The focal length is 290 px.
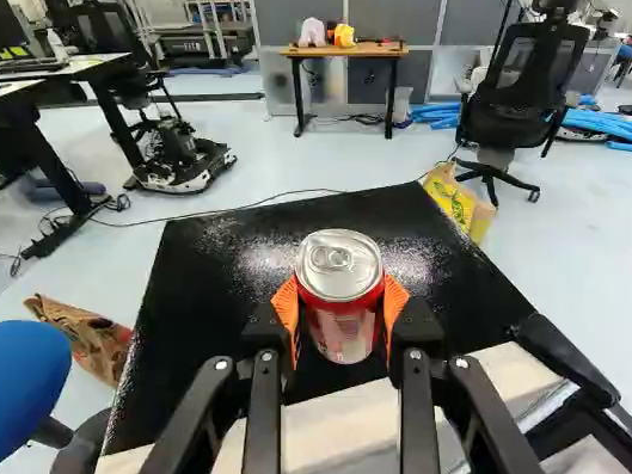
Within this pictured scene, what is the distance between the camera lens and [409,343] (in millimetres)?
128

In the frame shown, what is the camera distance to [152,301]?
0.378 m

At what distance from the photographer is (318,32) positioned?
7.729ft

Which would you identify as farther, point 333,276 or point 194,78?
point 194,78

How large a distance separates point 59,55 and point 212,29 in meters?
3.713

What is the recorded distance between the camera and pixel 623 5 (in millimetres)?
2093

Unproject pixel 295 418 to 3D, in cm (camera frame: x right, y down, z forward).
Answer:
(-1.8, 16.6, 26.1)

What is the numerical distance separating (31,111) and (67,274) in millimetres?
849

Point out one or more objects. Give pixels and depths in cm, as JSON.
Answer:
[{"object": "red can", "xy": [339, 282], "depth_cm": 17.1}]

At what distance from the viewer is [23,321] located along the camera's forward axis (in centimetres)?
64.1

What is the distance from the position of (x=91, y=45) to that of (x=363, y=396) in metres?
2.769

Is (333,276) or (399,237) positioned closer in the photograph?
(333,276)

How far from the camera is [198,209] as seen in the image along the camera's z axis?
6.368ft

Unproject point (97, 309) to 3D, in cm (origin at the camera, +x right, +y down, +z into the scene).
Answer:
(-100.0, 33.6, 138.3)

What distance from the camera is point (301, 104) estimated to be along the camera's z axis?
273.5cm

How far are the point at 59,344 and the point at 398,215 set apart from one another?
2.356 feet

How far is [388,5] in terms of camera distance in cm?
241.1
